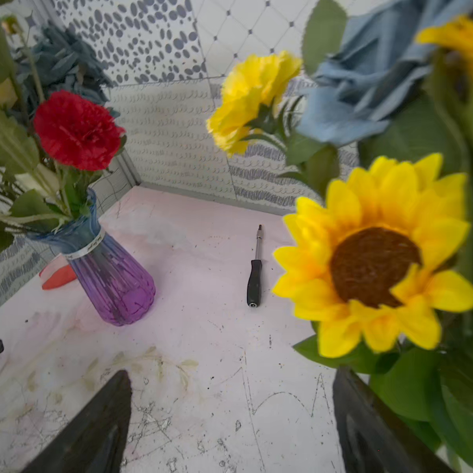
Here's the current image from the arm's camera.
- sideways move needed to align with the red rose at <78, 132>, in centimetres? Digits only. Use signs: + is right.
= -13.5
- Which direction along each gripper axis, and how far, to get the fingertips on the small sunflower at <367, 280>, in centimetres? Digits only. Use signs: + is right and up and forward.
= (5.3, 2.7, 2.1)
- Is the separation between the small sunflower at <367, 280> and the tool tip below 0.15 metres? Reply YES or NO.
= YES
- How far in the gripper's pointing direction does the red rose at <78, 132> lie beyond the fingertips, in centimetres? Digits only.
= 18.3
